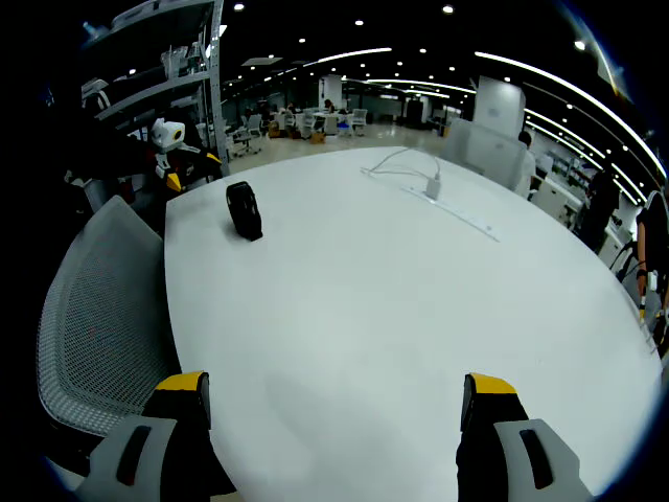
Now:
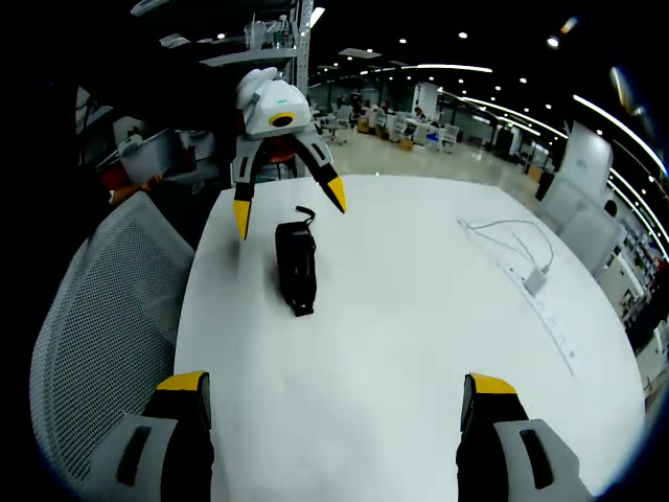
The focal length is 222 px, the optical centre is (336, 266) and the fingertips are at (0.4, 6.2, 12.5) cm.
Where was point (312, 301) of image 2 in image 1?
[260, 229]
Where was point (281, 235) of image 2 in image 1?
[230, 193]
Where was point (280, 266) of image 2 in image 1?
[234, 212]
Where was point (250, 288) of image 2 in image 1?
[213, 238]
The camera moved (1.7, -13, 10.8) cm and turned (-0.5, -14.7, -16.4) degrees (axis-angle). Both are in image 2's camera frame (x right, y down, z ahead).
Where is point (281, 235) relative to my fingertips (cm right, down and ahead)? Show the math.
Same point in image 1: (230, 193)
Lens distortion: too large to triangulate
Depth by eye ≈ 24.2 cm
Right of the camera ≈ -6.2 cm
Down from the camera ≈ -3.4 cm
Offset = (right, down, depth) − fingertips = (-6.2, -3.4, 24.2) − (0.4, 6.2, 12.5) = (-6.6, -9.6, 11.7) cm
Between the fingers? no
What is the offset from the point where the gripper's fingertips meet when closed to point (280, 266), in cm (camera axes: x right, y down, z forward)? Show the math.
Same point in image 1: (234, 212)
Lens distortion: too large to triangulate
Depth by eye ≈ 26.4 cm
Right of the camera = (x − centre x) × depth ÷ focal length = (280 − 336) × 26.4 ÷ 222 = -6.7 cm
Down from the camera = (y − centre y) × depth ÷ focal length = (266 − 266) × 26.4 ÷ 222 = 0.0 cm
Offset = (right, down, depth) − fingertips = (-6.7, 0.0, 26.4) − (0.4, 6.2, 12.5) = (-7.1, -6.2, 13.9) cm
Between the fingers? no
